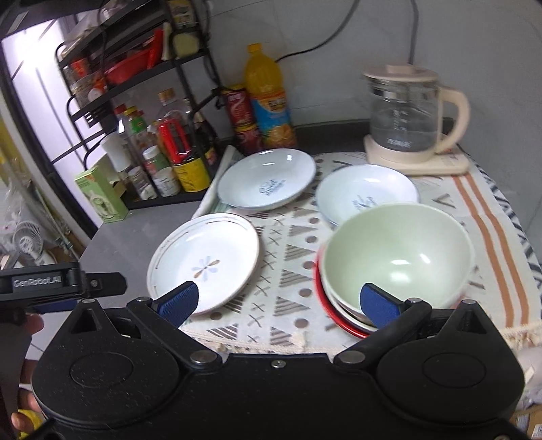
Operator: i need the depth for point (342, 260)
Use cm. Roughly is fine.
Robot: 27 cm
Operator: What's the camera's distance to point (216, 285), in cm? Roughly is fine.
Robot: 36 cm
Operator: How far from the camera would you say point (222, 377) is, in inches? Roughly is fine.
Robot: 2 in
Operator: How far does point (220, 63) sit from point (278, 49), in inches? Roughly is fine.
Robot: 6 in
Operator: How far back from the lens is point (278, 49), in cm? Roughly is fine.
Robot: 48 cm
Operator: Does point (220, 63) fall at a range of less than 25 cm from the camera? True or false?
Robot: false
